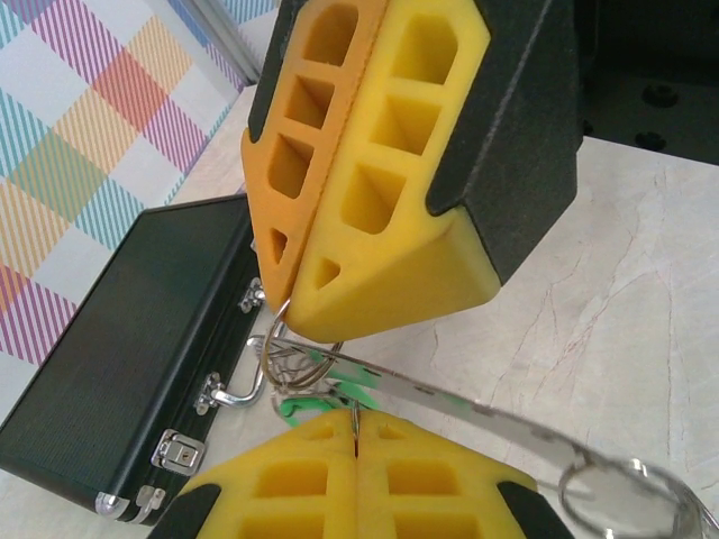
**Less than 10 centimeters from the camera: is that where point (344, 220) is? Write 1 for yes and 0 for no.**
1

